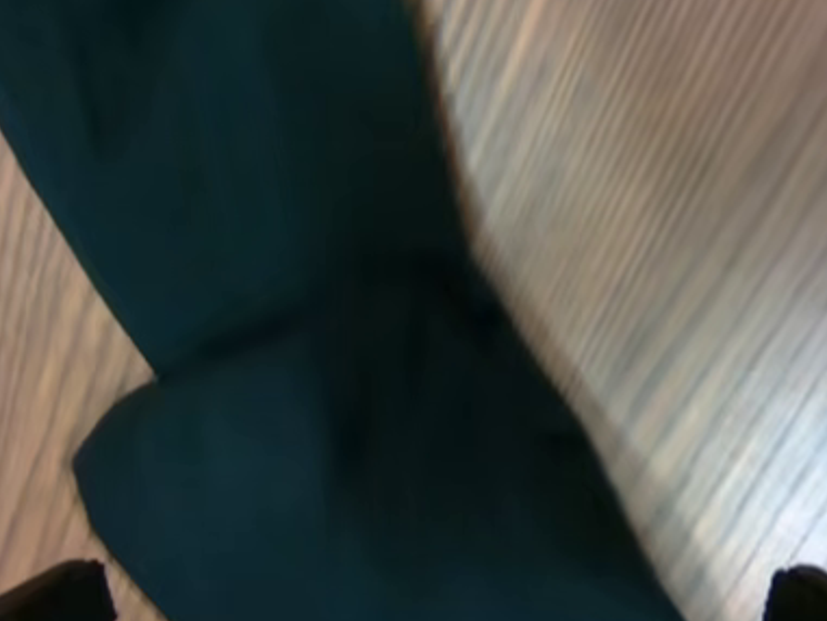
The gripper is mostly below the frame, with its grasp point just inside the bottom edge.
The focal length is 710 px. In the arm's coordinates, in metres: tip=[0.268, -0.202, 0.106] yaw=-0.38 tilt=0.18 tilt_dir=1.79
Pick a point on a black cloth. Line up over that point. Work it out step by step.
Black cloth: at (352, 509)
Spot straight below the gripper: (481, 349)
Offset right in the image ≈ -0.040 m
Offset up in the image ≈ -0.053 m
Image right, in the arm's axes = (cos(yaw), sin(yaw)) = (cos(-0.38), sin(-0.38)) = (0.929, -0.371)
Image up, in the arm's axes = (-sin(yaw), cos(yaw)) = (0.371, 0.929)
Move = offset right × image right + offset up × image up = -0.040 × (0.929, -0.371) + (-0.053) × (0.371, 0.929) = (-0.057, -0.034) m
Goal = tip + move = (0.268, -0.202) + (-0.057, -0.034) = (0.211, -0.236) m
Distance to move = √((-0.057)² + (-0.034)²) = 0.066 m
Lined up before the move (within 0.02 m)? 0.066 ≥ 0.02, so no
